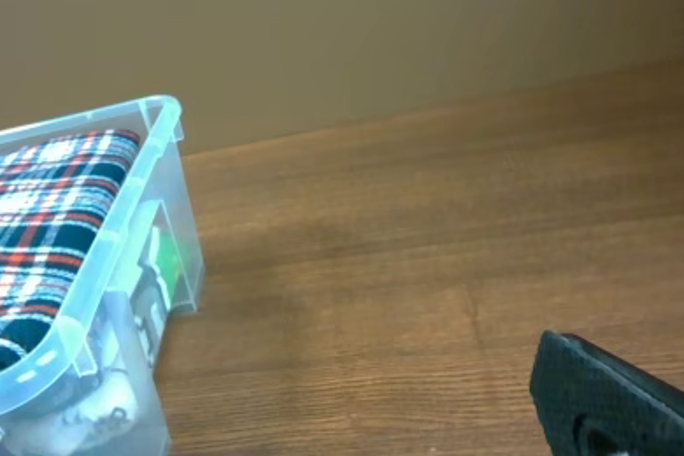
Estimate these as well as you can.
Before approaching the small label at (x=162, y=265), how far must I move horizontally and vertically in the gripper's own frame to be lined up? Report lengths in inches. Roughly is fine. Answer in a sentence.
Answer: It's 3 inches to the left and 5 inches down.
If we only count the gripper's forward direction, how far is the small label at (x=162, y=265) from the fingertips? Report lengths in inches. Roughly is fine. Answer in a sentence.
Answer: I'd say 8 inches.
